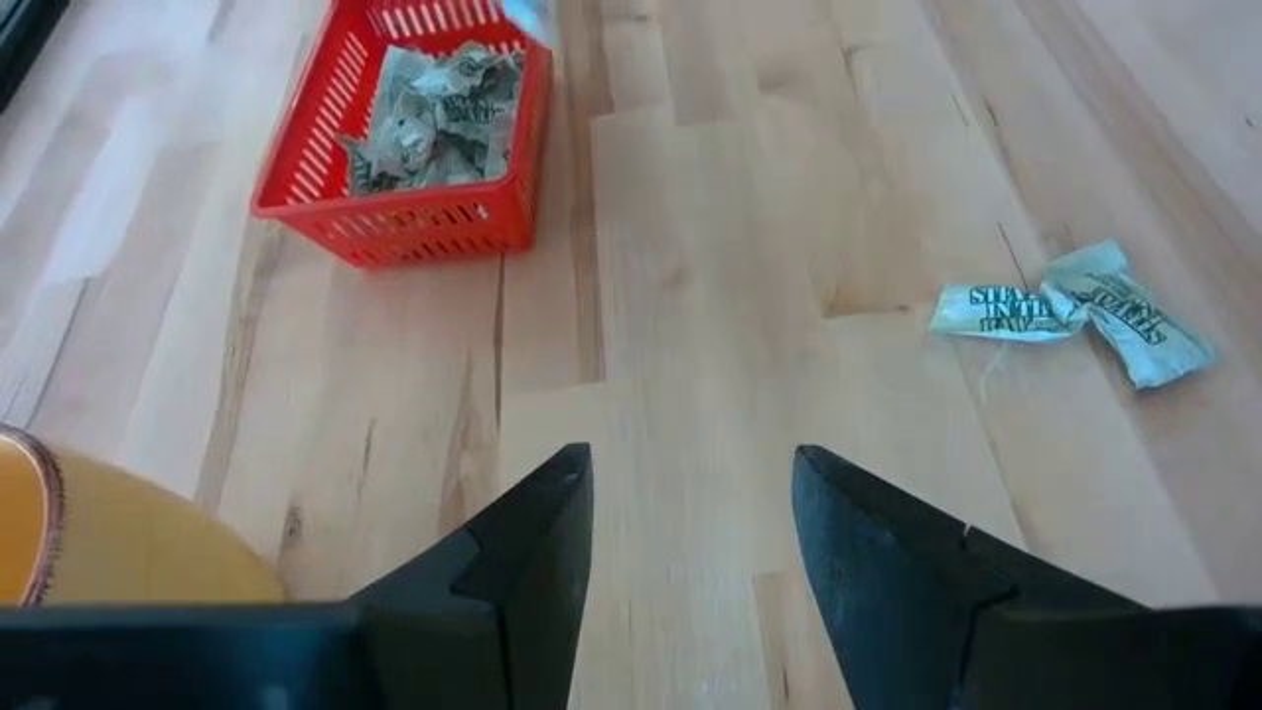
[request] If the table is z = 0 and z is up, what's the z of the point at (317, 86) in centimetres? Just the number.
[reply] 5.0
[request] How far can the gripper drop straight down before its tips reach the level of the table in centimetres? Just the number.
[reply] 11.5
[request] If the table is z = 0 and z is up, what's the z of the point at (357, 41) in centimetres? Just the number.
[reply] 4.0
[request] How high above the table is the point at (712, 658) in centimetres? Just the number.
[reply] 0.0
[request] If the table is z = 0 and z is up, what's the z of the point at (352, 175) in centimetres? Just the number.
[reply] 2.6
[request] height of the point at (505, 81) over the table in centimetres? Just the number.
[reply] 2.8
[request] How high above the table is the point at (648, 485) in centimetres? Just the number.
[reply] 0.0
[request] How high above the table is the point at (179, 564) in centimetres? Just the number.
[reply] 6.4
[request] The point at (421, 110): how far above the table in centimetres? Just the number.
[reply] 4.2
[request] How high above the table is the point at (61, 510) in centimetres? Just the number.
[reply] 10.1
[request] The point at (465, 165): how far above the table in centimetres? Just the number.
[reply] 2.8
